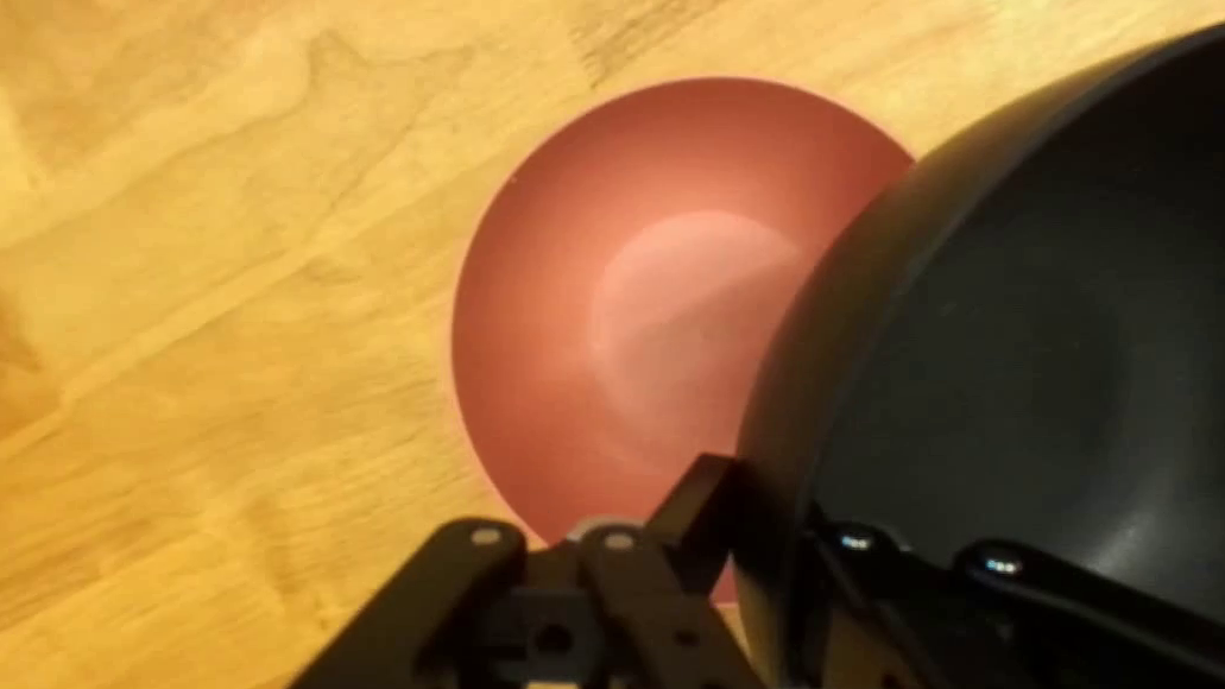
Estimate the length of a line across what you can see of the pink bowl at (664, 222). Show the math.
Actual size ~ 15.9 cm
Edges: (504, 499), (763, 82)
Size in the image = sqrt((763 - 504)**2 + (499 - 82)**2) = 491 px
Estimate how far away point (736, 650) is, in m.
0.10
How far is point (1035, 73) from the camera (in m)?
0.30
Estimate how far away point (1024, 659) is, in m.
0.12
